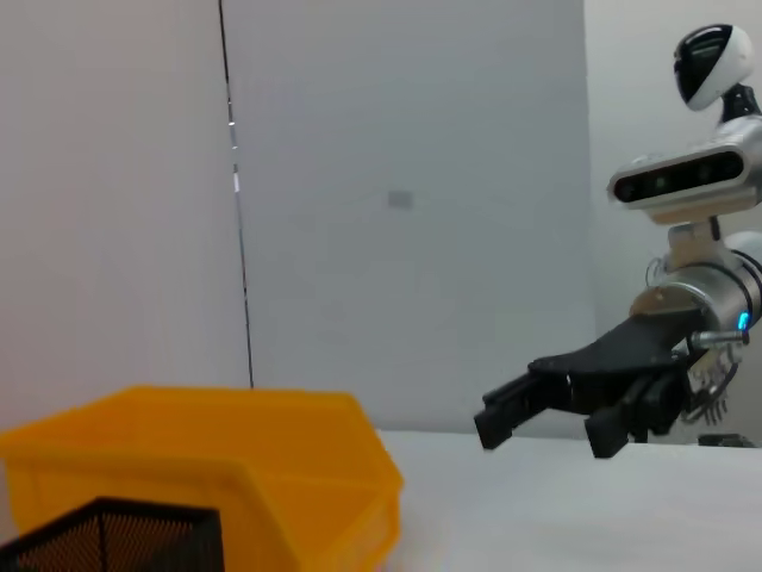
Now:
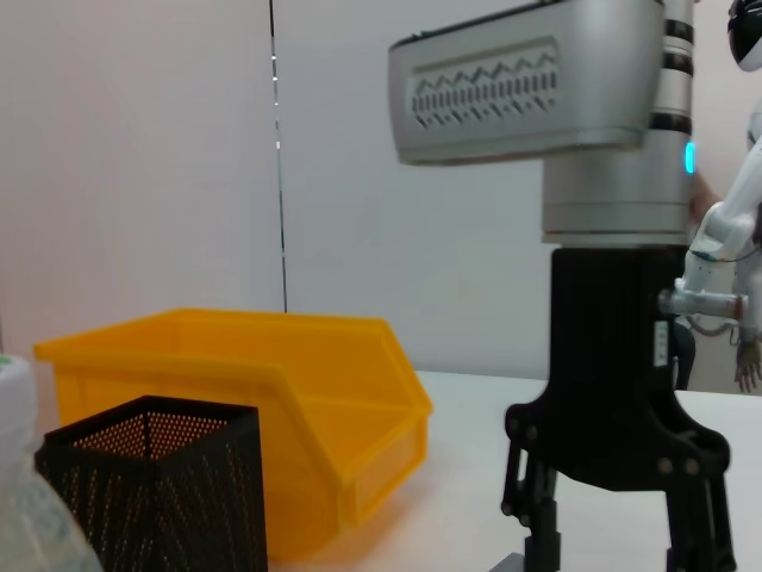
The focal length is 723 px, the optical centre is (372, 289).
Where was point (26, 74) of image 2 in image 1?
out of view
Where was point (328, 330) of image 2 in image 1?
[293, 406]
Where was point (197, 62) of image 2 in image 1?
[153, 130]
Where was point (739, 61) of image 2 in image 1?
[688, 100]
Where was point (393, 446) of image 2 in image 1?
[364, 530]
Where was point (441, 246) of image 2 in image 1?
[407, 302]
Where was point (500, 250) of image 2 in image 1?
[466, 306]
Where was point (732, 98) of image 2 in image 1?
[684, 137]
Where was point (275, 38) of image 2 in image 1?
[233, 101]
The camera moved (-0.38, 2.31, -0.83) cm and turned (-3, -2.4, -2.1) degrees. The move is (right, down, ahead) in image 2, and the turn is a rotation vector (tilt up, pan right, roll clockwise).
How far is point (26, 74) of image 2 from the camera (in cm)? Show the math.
Same point in image 1: out of view, so can't triangulate
Depth ~ 53.5 cm
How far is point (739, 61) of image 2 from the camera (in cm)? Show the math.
Same point in image 1: (688, 100)
Lens distortion: small
With the camera's turn undone = (688, 100) rotated by (3, 2.4, 2.1) degrees = (738, 68)
Disparity in y = 68 - 61 = 7 px, too small to triangulate
Depth ~ 181.4 cm
